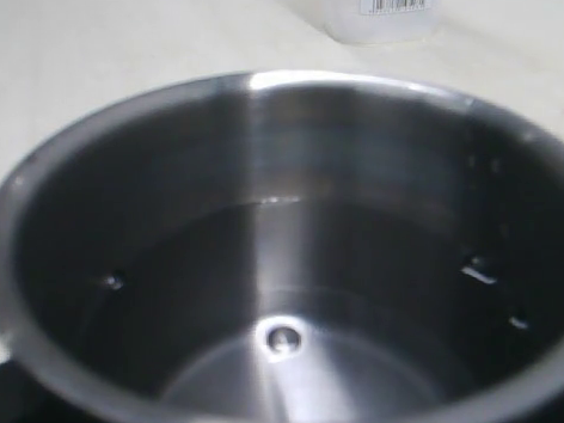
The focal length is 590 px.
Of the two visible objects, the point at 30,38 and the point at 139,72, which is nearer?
the point at 139,72

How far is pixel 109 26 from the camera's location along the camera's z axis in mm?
362

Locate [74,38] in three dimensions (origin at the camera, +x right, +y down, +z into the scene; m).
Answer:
(-0.123, -0.103, 0.346)

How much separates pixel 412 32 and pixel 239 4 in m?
0.127

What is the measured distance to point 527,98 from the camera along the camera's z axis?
0.897 feet

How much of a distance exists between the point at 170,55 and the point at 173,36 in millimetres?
30

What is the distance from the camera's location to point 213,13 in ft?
1.248

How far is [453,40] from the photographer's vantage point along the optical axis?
0.334 meters

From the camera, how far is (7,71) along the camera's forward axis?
0.309m

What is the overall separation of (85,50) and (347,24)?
0.489ft

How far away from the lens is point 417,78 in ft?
0.965

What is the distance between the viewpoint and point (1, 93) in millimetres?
287

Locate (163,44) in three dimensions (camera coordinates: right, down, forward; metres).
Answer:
(-0.069, -0.096, 0.337)

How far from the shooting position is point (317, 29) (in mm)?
355

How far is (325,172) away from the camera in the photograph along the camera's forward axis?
0.121 m

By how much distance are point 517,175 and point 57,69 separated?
27.2cm

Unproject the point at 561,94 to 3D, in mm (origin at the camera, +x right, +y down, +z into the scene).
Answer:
(130, -54, 276)

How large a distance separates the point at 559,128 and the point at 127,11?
278 mm
